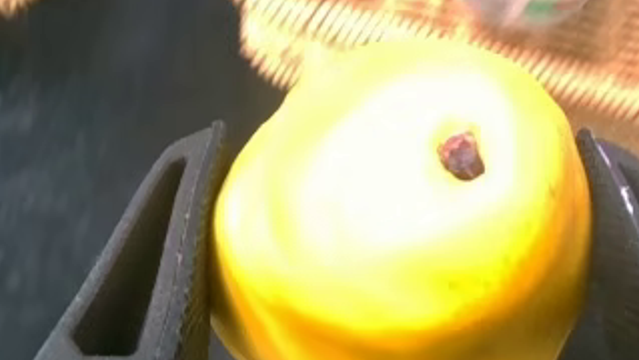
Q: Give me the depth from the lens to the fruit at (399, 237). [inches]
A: Roughly 3.7 inches
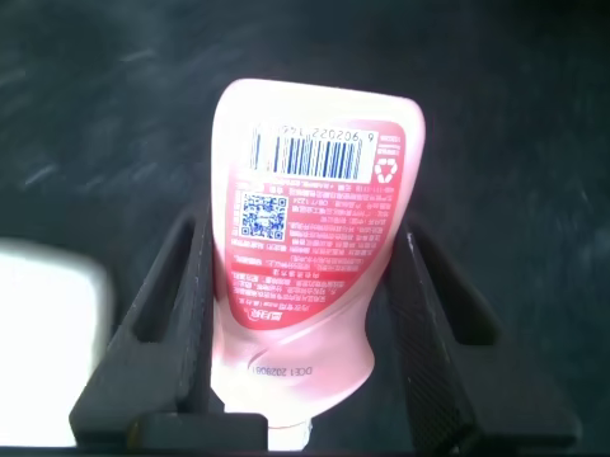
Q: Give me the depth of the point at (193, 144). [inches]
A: Roughly 6.2 inches
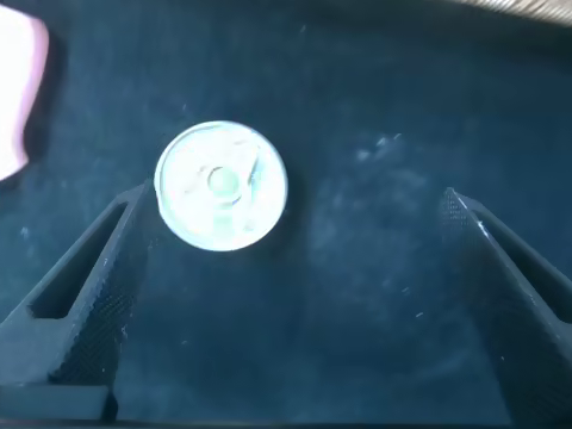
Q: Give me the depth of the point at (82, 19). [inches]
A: Roughly 8.1 inches
